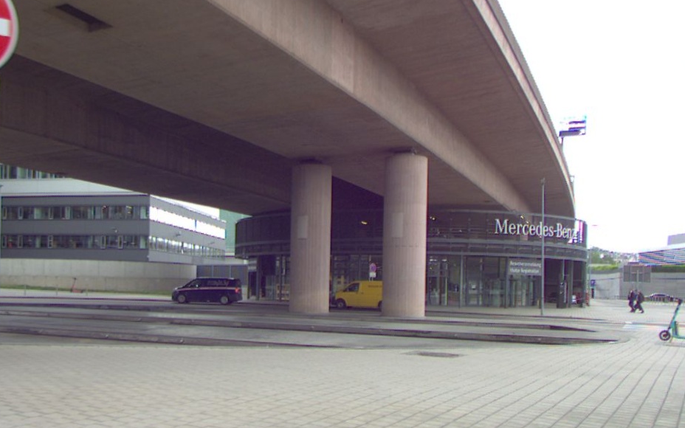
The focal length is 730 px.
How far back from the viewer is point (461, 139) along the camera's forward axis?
1681 inches

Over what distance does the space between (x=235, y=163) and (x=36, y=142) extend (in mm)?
17189

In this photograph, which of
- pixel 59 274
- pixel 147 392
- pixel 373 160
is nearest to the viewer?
pixel 147 392

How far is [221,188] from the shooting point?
5045 cm

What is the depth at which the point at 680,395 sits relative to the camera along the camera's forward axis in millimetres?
9639

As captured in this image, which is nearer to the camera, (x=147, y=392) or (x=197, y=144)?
(x=147, y=392)

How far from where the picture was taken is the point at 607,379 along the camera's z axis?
35.5 feet

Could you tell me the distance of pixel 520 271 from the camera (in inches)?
2777

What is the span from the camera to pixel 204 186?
48941mm

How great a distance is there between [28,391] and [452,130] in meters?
35.2

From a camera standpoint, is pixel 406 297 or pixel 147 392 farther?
pixel 406 297

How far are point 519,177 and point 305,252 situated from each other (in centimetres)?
3168

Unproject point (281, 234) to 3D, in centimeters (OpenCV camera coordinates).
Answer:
(-510, 159, 6087)

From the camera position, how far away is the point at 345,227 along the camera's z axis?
57.8 m

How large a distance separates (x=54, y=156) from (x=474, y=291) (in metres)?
44.1

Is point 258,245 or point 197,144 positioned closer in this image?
point 197,144

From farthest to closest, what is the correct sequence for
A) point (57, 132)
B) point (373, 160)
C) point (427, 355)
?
point (373, 160) → point (57, 132) → point (427, 355)

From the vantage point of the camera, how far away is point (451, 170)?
1724 inches

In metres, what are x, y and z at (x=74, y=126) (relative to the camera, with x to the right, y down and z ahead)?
(-12.82, -4.11, 34.21)

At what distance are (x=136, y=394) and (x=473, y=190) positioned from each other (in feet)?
152

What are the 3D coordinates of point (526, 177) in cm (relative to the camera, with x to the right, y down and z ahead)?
(1471, -275, 6337)

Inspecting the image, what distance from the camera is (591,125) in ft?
210

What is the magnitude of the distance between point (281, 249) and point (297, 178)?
80.7 ft
